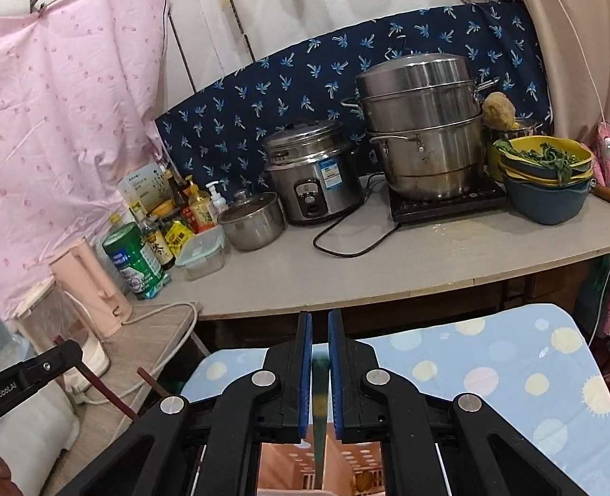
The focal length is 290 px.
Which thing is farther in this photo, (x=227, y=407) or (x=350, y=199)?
(x=350, y=199)

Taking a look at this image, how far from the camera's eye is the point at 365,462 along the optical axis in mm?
246

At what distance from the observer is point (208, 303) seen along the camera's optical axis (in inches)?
26.14

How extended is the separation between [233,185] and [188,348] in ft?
2.40

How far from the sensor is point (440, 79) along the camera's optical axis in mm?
475

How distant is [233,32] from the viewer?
2.952 feet

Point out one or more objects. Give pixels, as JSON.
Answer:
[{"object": "dark green chopstick", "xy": [319, 433]}, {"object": "red stick", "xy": [112, 397]}]

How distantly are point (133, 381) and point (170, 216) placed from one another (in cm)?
62.8

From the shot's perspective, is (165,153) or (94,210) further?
(165,153)

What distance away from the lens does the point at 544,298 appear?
549mm

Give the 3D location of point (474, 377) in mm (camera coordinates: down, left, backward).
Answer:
(176, -226, -324)

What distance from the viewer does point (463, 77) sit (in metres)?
0.48

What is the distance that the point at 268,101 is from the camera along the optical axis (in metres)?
0.93

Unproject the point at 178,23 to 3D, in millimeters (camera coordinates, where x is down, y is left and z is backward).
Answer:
(-943, 551, -894)

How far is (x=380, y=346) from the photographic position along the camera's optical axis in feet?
1.45

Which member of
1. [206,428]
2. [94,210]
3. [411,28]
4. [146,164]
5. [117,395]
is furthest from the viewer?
[146,164]

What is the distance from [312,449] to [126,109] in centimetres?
114.6

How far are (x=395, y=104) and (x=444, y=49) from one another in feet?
1.49
